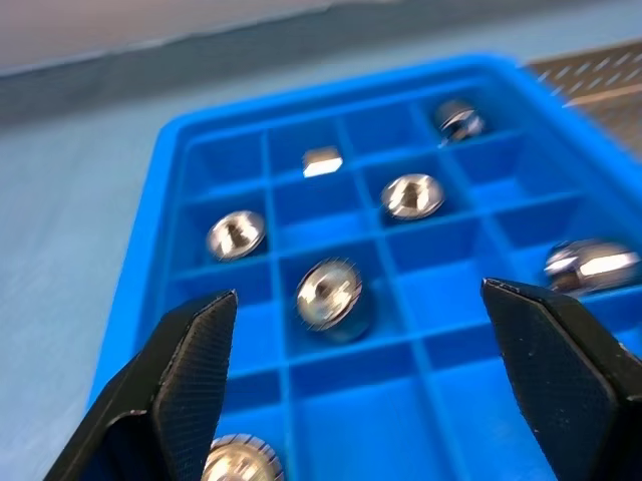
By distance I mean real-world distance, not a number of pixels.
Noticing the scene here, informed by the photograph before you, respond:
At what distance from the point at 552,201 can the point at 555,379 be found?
13.7 centimetres

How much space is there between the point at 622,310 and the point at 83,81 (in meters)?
0.52

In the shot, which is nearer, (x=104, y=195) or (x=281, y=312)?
(x=281, y=312)

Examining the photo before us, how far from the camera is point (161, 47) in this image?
0.47 metres

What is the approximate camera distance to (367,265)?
0.19m

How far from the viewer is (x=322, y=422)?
0.16 m

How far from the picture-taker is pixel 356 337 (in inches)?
6.86

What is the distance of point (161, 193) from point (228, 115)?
0.08 m

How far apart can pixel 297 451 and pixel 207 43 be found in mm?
459

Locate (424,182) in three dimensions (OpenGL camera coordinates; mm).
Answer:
(56, 32, -212)

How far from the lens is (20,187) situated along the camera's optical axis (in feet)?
1.03

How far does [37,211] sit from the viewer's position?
29.2cm

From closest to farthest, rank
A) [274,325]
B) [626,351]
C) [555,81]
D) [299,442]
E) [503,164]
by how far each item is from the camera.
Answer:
[626,351], [299,442], [274,325], [503,164], [555,81]

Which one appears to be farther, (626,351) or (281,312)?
(281,312)

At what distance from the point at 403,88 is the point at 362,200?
9.4 cm

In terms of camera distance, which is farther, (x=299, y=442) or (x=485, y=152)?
(x=485, y=152)

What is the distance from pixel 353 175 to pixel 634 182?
126 millimetres

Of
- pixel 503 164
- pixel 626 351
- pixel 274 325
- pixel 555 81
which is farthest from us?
pixel 555 81

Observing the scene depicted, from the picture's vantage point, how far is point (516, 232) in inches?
7.66

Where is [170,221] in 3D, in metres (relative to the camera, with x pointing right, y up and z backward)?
(-0.074, 0.010, -0.193)

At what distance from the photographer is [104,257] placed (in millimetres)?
251

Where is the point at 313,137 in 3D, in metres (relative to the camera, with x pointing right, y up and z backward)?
(-0.004, 0.067, -0.252)

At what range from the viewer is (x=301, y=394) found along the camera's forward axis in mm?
163
